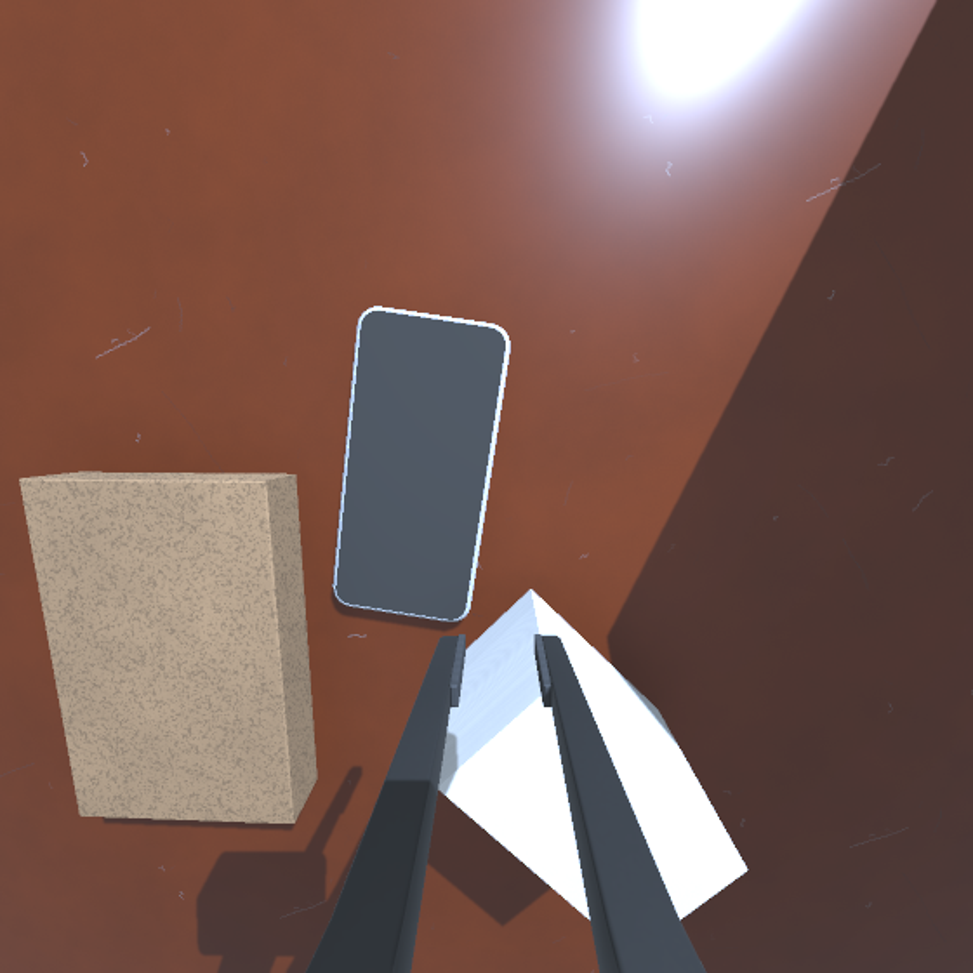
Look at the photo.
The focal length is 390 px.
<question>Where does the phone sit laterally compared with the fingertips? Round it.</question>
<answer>Left 4 cm</answer>
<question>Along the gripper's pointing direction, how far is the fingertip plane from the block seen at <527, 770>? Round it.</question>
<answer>3 cm</answer>
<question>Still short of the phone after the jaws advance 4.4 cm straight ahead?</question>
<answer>Yes</answer>
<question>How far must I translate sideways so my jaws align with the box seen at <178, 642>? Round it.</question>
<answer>Left 15 cm</answer>
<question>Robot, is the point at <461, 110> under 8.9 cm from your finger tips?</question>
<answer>No</answer>
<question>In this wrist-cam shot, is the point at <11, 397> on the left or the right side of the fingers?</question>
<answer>Left</answer>
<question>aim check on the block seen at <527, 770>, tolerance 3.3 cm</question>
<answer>No</answer>
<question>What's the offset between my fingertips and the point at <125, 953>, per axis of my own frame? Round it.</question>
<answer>Left 23 cm, then down 28 cm, then forward 10 cm</answer>
